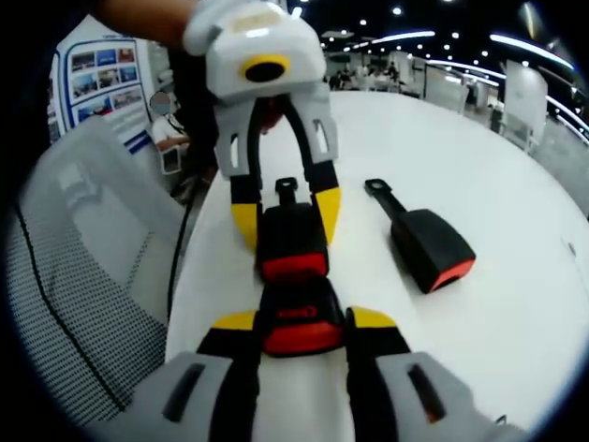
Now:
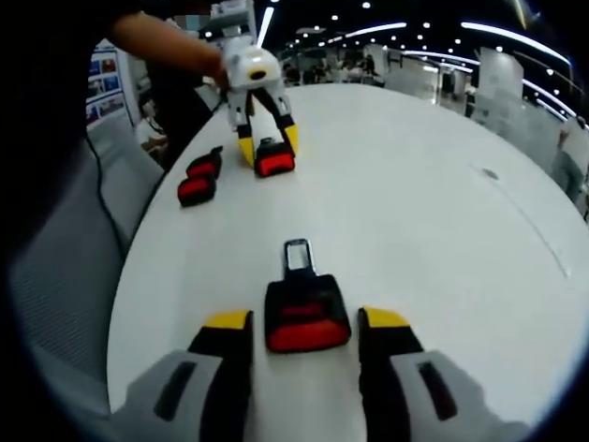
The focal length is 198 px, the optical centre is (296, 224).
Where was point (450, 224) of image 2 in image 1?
out of view
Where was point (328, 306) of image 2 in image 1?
on the gripper
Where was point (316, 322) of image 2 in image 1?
on the gripper
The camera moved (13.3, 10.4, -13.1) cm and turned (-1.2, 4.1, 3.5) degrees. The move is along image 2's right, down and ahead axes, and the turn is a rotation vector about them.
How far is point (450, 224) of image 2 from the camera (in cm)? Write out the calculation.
Match in image 1: out of view, so can't triangulate
Estimated depth ≈ 16.9 cm
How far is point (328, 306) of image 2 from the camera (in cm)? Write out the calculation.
Match in image 1: it moves with the camera, so can't triangulate
Estimated depth ≈ 10.2 cm
